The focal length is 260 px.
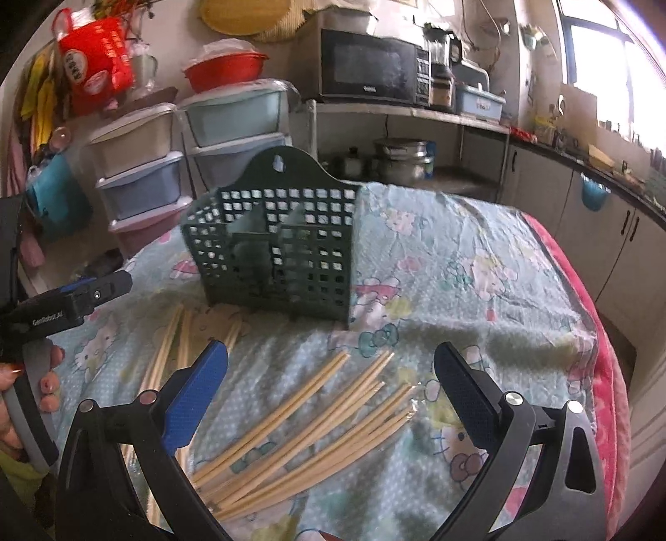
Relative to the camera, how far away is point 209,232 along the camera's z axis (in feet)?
0.73

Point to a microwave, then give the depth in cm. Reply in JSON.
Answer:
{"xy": [371, 67], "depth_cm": 64.8}

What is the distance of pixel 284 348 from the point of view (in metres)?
0.23

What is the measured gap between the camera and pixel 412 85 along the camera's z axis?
2.407 ft

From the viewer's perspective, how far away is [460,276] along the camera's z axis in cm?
30.5

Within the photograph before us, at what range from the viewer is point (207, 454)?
142 millimetres

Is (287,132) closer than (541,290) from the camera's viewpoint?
No

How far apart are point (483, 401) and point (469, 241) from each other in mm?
376

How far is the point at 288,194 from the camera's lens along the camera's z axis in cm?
25.8

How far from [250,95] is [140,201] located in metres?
0.48

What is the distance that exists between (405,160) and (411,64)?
0.40 meters

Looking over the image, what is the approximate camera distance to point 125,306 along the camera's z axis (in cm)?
27.2

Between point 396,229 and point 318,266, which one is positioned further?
point 396,229

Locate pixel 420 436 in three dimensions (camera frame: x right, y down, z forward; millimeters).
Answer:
(67, 122, 155)

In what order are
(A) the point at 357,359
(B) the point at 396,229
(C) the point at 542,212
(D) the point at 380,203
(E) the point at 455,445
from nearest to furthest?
1. (E) the point at 455,445
2. (A) the point at 357,359
3. (B) the point at 396,229
4. (D) the point at 380,203
5. (C) the point at 542,212

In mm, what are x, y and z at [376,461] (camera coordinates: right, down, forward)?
(33, 132, 142)

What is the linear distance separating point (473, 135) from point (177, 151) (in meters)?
1.59

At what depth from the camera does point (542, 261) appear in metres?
0.33
